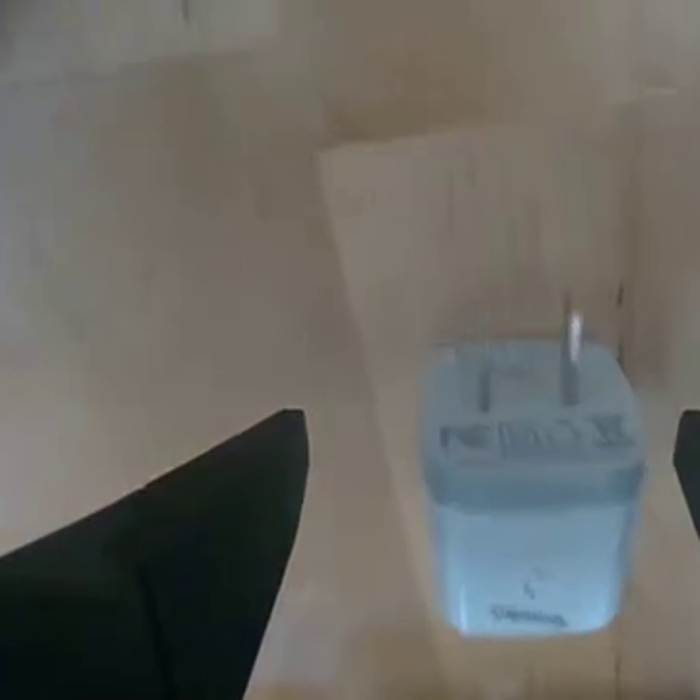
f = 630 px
Question: What's the actual width across the white cube at 529,510? Roughly is fine.
Answer: Around 3 centimeters across.

Question: The white cube at 529,510 — how long is it? Roughly is fine.
Answer: That's around 5 centimeters.

